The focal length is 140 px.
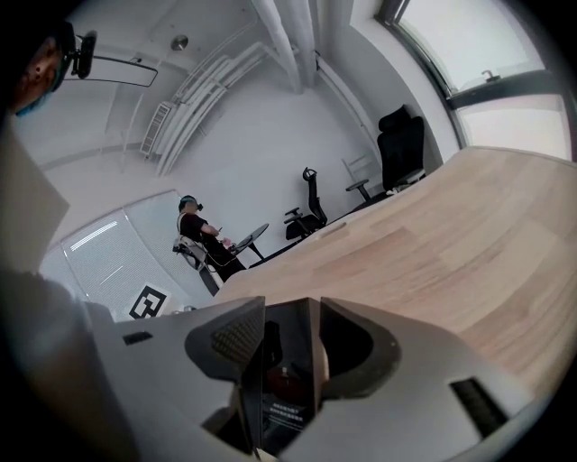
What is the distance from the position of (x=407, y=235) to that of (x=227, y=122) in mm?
2638

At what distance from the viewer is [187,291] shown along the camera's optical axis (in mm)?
1650

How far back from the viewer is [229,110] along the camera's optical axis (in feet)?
5.43

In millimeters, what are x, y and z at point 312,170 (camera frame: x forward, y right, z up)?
(1673, 277, 783)

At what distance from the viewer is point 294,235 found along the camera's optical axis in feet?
5.86

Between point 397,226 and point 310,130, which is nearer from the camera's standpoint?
point 397,226

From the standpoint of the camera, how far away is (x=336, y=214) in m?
2.04

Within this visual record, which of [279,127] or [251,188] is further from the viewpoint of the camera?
[251,188]

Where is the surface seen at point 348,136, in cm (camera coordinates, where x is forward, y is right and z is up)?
(156.0, 78.1, 128.8)

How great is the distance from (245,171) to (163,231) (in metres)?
1.63

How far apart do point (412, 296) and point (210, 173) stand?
9.009ft

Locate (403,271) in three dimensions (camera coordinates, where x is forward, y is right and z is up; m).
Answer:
(0.184, 0.186, -0.066)

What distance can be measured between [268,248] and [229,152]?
177.9 cm

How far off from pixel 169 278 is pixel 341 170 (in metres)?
2.90

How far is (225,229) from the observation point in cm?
245.6

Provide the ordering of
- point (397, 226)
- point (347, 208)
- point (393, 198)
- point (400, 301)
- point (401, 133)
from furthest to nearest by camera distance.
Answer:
point (347, 208), point (401, 133), point (393, 198), point (397, 226), point (400, 301)

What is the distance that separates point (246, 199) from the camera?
2175 millimetres

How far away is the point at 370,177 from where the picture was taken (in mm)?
1675

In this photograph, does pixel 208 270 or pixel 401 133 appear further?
pixel 208 270

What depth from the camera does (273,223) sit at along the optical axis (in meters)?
2.25

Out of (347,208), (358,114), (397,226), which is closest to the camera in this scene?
(397,226)

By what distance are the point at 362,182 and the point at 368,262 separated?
43.69 inches

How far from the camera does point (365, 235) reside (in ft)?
1.09
